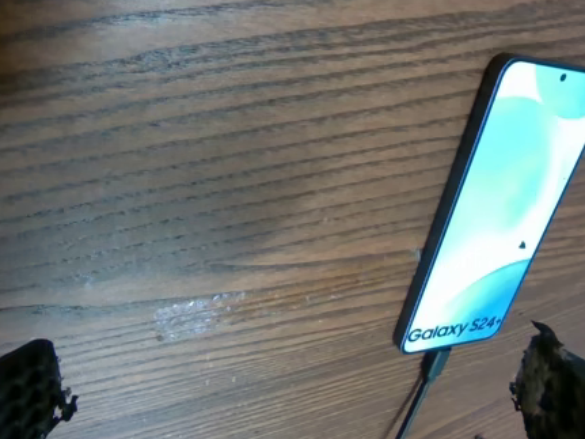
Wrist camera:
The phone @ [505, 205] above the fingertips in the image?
yes
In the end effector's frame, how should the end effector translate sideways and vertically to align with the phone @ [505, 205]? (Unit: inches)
right by 4.4 inches / down by 0.8 inches
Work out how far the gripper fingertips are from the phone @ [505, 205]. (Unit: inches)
about 6.6 inches
